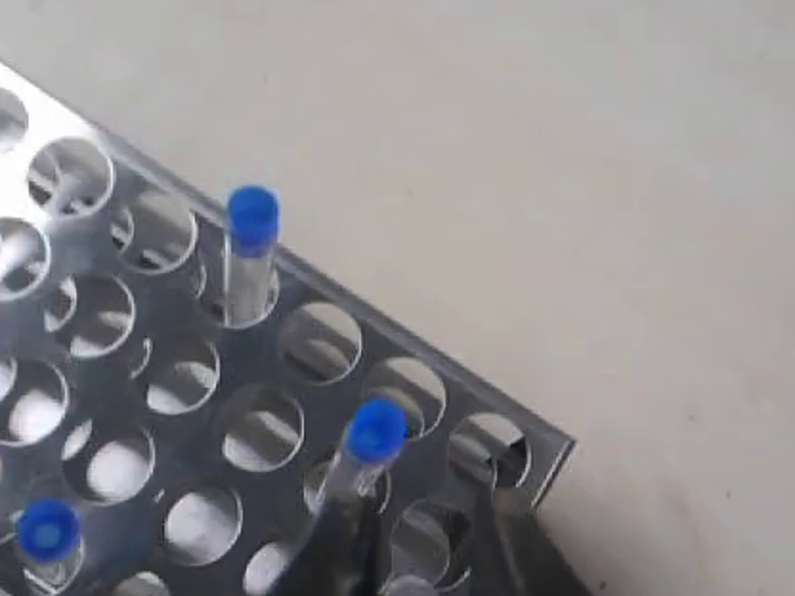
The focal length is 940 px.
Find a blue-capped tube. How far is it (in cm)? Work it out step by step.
Pixel: (253, 214)
Endpoints: (224, 255), (274, 258)
Size in pixels = sqrt((274 - 224)^2 + (258 - 255)^2) = 50 px
Actual size: about 1.2 cm
Depth = focal length * actual size / size in pixels = 940 * 1.2 / 50 = 22.6 cm
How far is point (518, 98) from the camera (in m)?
0.369
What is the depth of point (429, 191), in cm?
35.3
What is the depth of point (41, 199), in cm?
24.9
